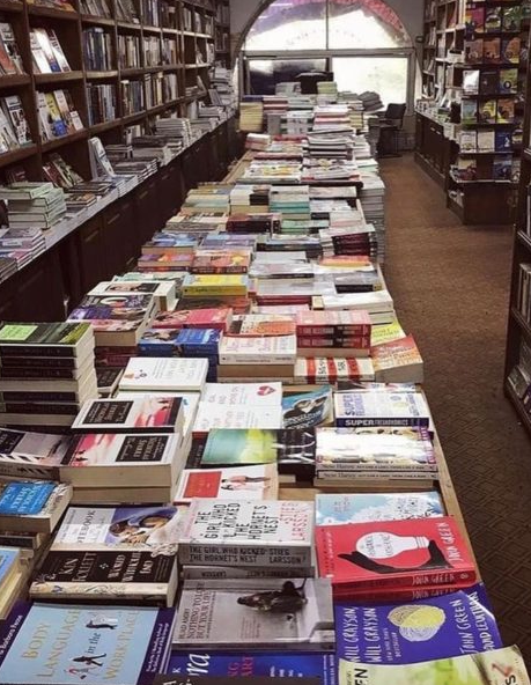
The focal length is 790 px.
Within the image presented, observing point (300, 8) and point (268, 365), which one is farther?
point (300, 8)

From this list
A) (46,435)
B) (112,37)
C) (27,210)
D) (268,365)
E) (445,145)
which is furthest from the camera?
(445,145)

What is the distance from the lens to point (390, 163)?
41.4 feet

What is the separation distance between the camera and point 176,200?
26.2 ft

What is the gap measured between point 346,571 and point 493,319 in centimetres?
404

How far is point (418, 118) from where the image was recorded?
1221 cm

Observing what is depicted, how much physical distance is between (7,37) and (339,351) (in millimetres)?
2624

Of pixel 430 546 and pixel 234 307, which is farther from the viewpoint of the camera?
pixel 234 307

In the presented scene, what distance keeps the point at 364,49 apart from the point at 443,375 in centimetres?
1060

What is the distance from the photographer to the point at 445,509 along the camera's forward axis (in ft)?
5.63

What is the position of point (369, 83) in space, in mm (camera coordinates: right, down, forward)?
(1851, -4596, 14006)

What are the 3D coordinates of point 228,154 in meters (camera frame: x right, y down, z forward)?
(-0.55, -2.79, 11.72)

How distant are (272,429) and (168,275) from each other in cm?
125

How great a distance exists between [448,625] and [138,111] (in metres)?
6.12

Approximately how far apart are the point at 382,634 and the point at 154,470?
0.58 m

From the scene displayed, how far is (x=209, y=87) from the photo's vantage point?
1084cm

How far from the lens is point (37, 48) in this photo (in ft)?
14.5

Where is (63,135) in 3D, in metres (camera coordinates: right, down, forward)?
(-1.19, -1.21, 4.65)

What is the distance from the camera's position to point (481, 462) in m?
3.45

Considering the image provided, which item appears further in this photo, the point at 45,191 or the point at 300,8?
the point at 300,8

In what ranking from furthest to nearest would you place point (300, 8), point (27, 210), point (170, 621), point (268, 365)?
point (300, 8), point (27, 210), point (268, 365), point (170, 621)

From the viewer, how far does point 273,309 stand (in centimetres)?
281

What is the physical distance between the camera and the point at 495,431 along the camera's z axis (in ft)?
12.2
